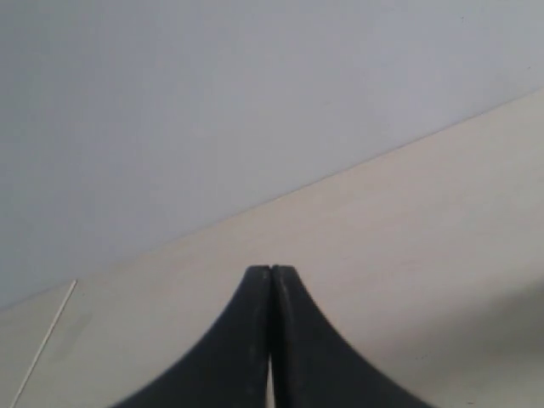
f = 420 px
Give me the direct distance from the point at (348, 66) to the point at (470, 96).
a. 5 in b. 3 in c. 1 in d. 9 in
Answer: d
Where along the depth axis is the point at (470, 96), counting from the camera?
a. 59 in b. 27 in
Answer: b
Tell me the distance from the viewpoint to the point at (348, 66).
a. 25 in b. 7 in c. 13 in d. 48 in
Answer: a
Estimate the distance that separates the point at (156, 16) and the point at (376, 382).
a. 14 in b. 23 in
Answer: b
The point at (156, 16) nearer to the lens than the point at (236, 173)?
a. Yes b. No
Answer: a
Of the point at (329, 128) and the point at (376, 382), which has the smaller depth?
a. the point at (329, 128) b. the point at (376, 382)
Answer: b
